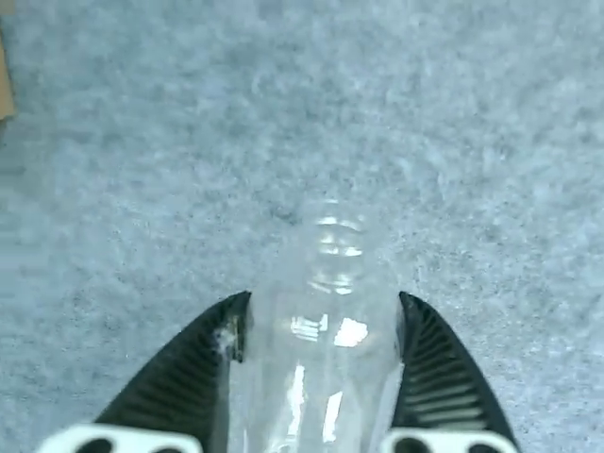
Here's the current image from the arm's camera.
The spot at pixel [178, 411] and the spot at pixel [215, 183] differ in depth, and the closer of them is the spot at pixel [178, 411].
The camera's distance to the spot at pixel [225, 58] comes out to 14.4 centimetres.
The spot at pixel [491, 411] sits 8.2 centimetres from the camera.
